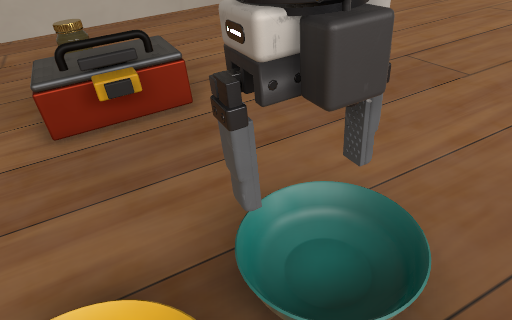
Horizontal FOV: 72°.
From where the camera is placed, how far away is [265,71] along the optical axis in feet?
0.477

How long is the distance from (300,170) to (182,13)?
1.048 meters

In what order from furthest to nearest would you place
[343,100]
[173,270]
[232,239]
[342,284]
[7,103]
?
[7,103] > [232,239] > [173,270] > [342,284] > [343,100]

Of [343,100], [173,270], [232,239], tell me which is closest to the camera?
[343,100]

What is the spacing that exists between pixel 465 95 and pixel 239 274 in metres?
0.450

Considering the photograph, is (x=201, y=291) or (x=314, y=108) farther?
(x=314, y=108)

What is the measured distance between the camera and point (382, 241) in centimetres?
29.3

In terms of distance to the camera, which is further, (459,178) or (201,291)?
(459,178)

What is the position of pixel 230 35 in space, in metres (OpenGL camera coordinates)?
(-0.011, 0.055, -0.156)

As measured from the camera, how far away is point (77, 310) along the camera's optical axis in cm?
22.4

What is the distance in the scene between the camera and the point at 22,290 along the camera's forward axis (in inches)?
11.85

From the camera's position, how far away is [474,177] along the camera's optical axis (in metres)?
0.373

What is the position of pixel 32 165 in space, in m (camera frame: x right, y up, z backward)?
(-0.299, -0.007, -0.472)

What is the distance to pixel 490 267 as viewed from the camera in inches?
11.03

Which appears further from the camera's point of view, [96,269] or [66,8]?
[66,8]

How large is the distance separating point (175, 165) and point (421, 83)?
421 millimetres

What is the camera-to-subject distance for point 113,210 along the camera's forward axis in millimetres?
379

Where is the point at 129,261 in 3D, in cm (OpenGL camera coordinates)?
(-11.4, -9.1, -31.8)

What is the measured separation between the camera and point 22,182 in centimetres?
44.0

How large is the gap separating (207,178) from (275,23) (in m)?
0.293

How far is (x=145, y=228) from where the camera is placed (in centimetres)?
35.2

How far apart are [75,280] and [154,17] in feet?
3.709

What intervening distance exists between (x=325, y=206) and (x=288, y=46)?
8.11 inches
